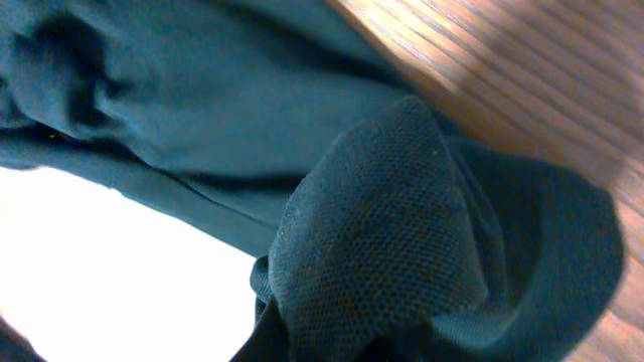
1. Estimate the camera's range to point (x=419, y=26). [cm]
14.9
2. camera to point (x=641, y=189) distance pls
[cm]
14.3
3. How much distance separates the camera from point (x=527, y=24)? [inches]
5.4
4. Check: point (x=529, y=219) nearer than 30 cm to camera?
yes
